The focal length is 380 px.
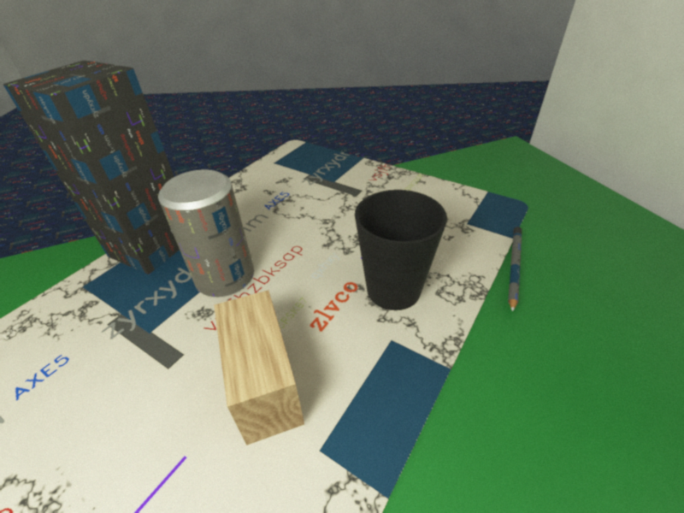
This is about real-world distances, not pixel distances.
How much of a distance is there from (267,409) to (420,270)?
0.573 feet

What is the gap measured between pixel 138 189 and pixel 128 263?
10.2cm

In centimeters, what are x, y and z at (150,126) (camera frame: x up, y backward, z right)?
(13.3, -38.4, -19.6)

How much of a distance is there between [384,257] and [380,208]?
0.069 meters

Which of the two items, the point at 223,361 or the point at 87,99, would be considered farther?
the point at 87,99

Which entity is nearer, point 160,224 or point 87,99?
point 87,99

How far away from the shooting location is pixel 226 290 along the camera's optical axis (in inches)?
15.61

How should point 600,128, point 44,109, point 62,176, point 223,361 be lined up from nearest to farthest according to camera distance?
point 223,361 → point 44,109 → point 62,176 → point 600,128

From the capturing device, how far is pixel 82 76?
1.097ft

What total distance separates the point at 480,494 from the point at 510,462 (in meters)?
0.034

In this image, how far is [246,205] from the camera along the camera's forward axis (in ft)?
1.762

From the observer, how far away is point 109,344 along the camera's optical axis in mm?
365

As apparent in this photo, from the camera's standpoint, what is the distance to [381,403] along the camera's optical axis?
313 mm

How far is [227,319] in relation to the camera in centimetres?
30.2

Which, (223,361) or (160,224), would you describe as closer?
(223,361)

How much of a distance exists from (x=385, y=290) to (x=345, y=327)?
0.178 feet

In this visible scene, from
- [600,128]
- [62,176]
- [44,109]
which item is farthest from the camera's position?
[600,128]

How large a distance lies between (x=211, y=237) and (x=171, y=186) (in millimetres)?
59

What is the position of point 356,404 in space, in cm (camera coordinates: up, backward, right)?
(-12.4, -31.3, 1.2)

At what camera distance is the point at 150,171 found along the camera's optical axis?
399 mm

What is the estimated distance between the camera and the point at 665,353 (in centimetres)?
34.2

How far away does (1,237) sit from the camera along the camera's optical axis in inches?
78.16

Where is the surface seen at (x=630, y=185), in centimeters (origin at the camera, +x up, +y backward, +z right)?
(10.7, -57.0, 43.8)
